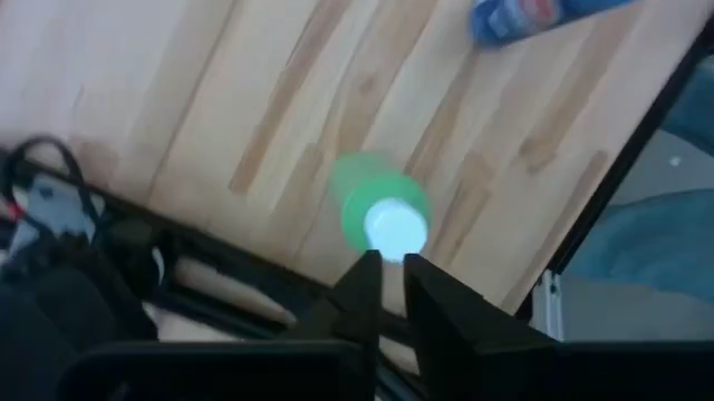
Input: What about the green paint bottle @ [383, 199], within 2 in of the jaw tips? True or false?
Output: false
